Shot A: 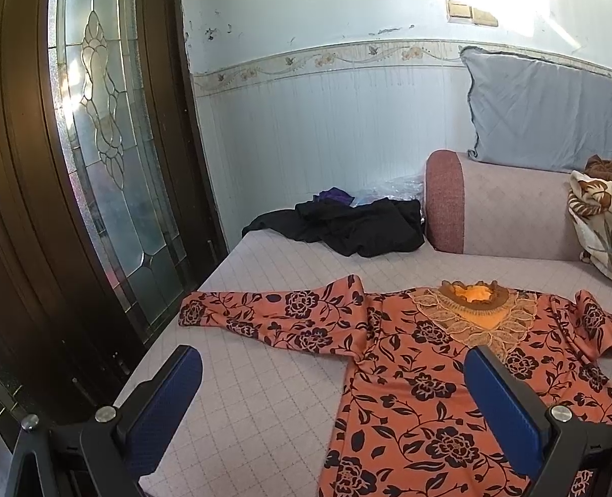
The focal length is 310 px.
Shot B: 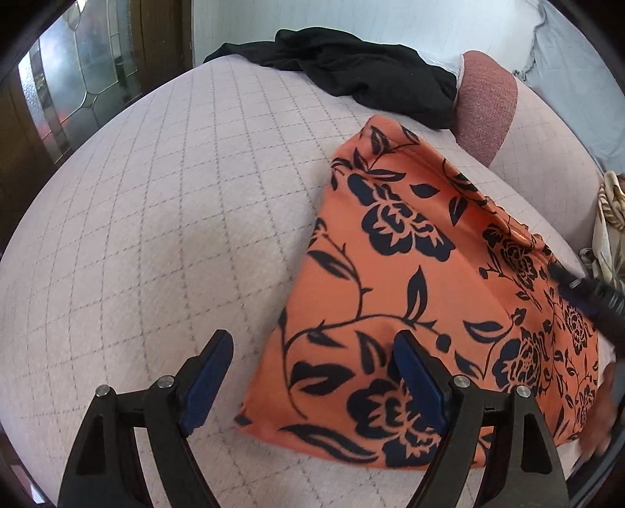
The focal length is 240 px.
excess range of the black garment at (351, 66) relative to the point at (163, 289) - 0.096 m
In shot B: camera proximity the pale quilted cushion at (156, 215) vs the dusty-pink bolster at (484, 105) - The pale quilted cushion
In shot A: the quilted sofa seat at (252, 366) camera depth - 0.451 m
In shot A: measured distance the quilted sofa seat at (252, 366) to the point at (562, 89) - 1.062 m
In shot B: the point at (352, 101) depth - 0.243 m
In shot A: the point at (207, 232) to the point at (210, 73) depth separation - 0.201 m
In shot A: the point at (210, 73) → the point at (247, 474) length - 1.202 m
